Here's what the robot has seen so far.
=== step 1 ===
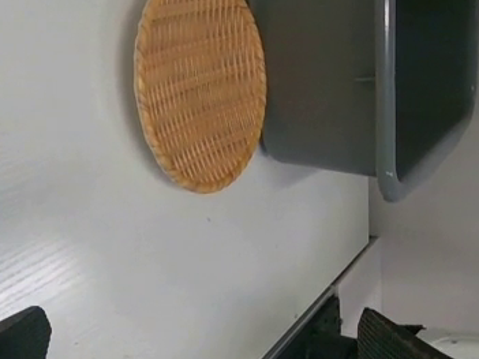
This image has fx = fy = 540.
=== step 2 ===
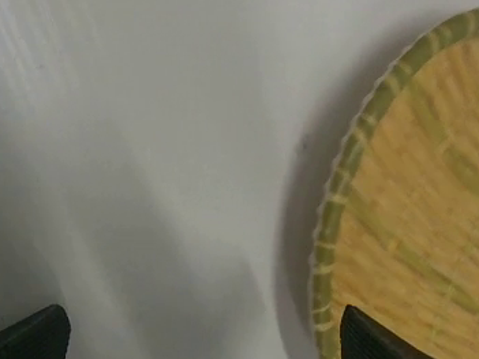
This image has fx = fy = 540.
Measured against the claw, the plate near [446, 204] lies right.
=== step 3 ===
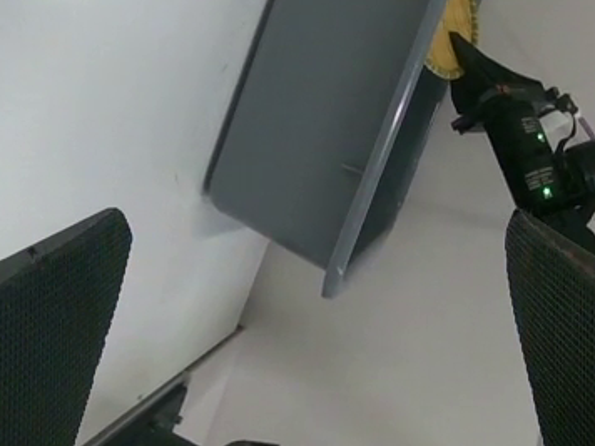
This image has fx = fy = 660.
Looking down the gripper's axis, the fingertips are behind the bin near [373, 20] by 0.328 m.
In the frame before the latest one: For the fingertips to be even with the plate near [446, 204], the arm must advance 0.080 m.
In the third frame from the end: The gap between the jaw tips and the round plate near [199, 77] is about 0.341 m.
